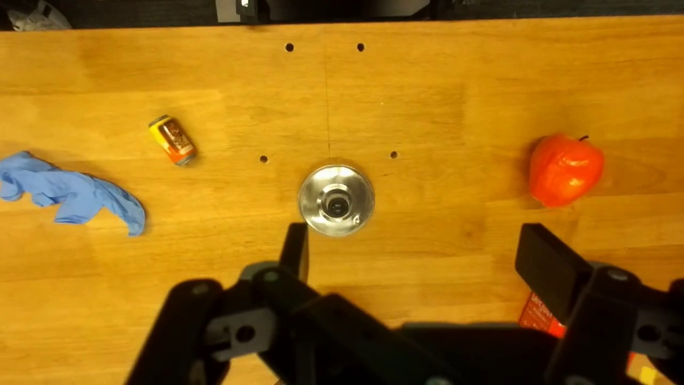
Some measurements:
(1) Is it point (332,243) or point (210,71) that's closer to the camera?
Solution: point (210,71)
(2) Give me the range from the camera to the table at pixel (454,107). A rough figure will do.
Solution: 0.47 m
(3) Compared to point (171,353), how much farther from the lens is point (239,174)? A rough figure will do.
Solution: 0.40 m
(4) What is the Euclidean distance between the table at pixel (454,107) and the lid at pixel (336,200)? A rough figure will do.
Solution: 0.18 m
